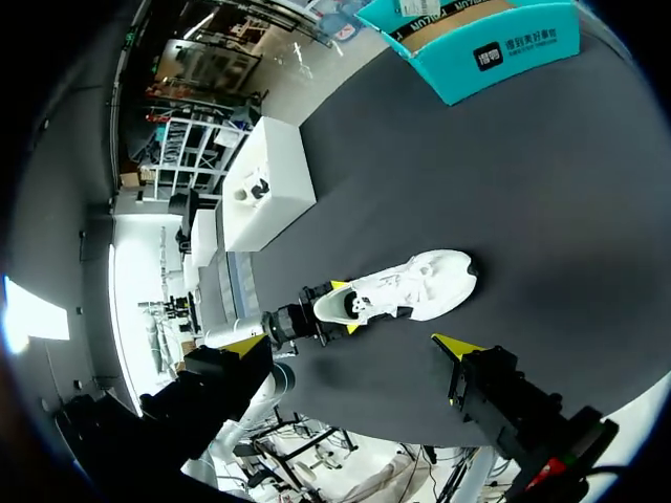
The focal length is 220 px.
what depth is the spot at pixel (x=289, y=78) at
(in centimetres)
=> The camera is 216.9 centimetres from the spot at pixel (x=289, y=78).
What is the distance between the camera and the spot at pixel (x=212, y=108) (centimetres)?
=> 213.4 centimetres or so.
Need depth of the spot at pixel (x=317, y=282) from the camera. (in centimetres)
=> 57.8 centimetres.
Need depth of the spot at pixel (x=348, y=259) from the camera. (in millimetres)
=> It's about 501 millimetres away.
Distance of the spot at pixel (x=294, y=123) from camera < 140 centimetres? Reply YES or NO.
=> NO.
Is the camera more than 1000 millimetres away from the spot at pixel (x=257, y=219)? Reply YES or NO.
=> NO.
